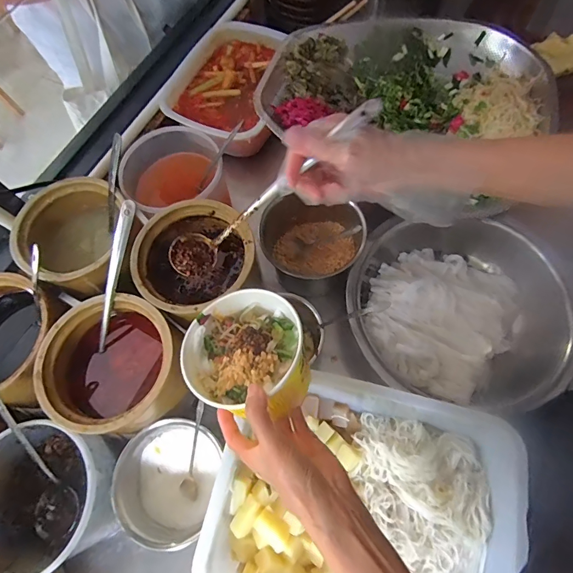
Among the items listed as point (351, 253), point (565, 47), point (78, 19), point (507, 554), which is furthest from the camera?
point (565, 47)

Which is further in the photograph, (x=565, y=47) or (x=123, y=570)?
(x=565, y=47)

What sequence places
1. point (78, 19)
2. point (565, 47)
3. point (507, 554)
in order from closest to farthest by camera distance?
point (507, 554), point (78, 19), point (565, 47)

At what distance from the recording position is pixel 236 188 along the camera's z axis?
836 millimetres

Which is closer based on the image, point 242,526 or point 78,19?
point 242,526

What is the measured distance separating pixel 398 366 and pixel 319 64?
0.522m

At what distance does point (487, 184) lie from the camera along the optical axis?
1.216ft

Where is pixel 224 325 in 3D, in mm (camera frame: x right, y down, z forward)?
(-70, 44, 436)

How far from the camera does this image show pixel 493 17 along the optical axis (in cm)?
94.6

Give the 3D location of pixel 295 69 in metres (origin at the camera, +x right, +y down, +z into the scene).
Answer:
(0.015, -0.368, 0.643)

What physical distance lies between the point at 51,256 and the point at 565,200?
0.662m

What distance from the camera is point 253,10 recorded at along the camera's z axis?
0.858 metres

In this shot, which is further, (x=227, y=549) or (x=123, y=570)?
(x=123, y=570)

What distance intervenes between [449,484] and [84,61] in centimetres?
93.7

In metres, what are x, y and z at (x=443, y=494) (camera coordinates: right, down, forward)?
(0.187, 0.248, 0.465)

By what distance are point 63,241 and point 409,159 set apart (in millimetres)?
522

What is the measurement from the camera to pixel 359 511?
0.322 metres

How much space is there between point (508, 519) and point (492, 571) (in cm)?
6.2

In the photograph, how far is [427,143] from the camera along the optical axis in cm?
35.1

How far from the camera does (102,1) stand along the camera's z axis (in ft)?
2.341

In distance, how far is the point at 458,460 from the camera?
0.491m

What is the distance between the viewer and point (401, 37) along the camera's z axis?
661mm
